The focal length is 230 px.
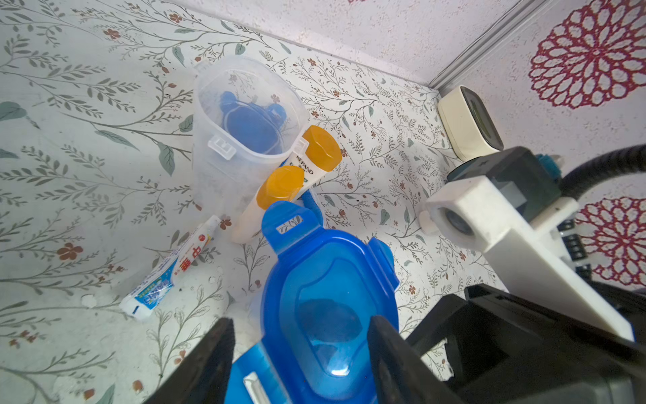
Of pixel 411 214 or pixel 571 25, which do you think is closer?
pixel 411 214

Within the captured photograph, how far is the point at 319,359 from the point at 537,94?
81.3 cm

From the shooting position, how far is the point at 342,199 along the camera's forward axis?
34.9 centimetres

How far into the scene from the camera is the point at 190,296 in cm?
21.7

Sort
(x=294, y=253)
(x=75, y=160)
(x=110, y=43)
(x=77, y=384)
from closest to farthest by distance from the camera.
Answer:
(x=294, y=253) → (x=77, y=384) → (x=75, y=160) → (x=110, y=43)

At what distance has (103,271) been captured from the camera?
0.638ft

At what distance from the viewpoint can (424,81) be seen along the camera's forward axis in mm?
726

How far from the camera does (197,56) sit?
0.319m

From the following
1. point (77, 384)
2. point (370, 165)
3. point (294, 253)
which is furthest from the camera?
point (370, 165)

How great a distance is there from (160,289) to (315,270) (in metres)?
0.161

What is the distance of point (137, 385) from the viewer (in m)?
0.179

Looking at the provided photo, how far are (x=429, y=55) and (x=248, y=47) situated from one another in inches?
21.13

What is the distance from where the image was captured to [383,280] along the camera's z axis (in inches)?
4.80

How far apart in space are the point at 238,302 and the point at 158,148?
18.0 centimetres

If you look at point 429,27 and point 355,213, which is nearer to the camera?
point 355,213

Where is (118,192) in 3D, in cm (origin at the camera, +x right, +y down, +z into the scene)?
(-18.3, -0.7, 22.0)

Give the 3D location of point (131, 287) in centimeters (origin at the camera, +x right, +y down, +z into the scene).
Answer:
(-15.4, 7.2, 19.9)

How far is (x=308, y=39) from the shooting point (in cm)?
48.7

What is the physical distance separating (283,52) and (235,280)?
0.373m

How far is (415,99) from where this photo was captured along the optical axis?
1.951 feet

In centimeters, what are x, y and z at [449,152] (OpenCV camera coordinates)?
(36.0, -11.1, 57.0)

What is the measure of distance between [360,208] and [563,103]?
598 millimetres

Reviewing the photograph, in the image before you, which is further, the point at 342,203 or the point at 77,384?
the point at 342,203
